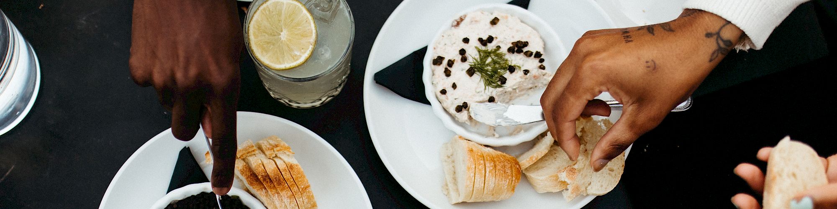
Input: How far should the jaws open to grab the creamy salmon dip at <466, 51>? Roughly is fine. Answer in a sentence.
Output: Side to side, the width of the creamy salmon dip at <466, 51> is about 11 centimeters.
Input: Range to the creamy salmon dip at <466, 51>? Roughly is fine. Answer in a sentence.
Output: From the look of it, the creamy salmon dip at <466, 51> is 54 centimeters from the camera.
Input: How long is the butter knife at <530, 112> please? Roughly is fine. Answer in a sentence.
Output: In the real world, the longest dimension of the butter knife at <530, 112> is about 19 centimeters.
